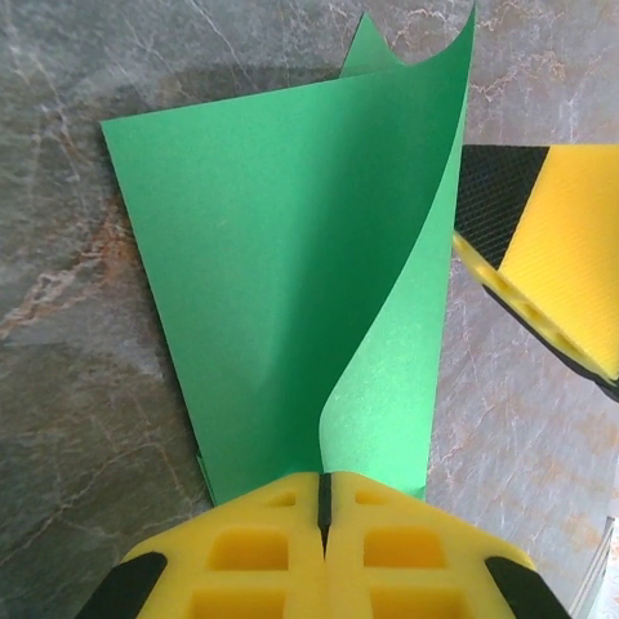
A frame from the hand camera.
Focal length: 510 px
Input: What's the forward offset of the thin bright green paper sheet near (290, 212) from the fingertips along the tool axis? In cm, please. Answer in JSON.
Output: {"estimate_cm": 1.8}
